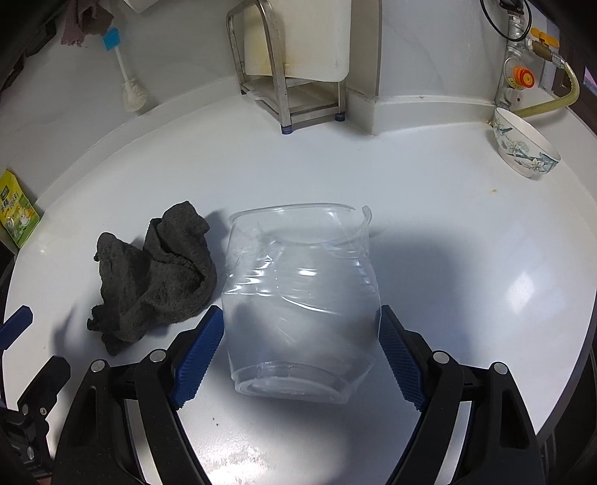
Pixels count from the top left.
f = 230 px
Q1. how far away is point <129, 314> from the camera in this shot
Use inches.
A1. ~4.2 in

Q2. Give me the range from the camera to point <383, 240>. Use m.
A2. ~0.148 m

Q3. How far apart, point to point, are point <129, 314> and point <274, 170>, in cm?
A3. ~16.4 cm

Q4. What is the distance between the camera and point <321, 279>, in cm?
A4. ~13.0 cm

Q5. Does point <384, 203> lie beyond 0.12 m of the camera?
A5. yes

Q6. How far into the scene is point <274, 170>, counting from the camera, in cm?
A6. ~19.7 cm

